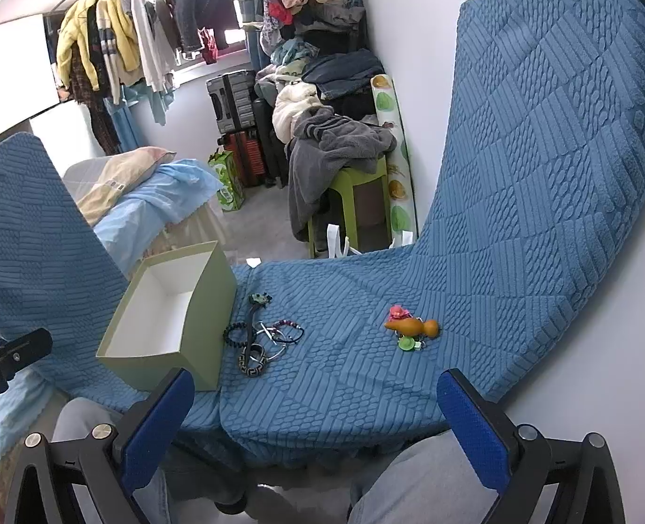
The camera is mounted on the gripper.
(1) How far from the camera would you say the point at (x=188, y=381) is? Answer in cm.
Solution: 9.8 centimeters
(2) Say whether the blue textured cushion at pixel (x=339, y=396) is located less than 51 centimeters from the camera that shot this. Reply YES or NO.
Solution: YES
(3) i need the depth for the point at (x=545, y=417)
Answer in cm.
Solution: 23.7 centimeters
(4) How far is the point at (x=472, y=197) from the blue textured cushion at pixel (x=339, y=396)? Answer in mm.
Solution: 331 millimeters
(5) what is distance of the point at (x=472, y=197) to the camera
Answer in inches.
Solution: 13.9 inches
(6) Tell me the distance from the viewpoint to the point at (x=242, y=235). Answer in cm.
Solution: 151.6 centimeters
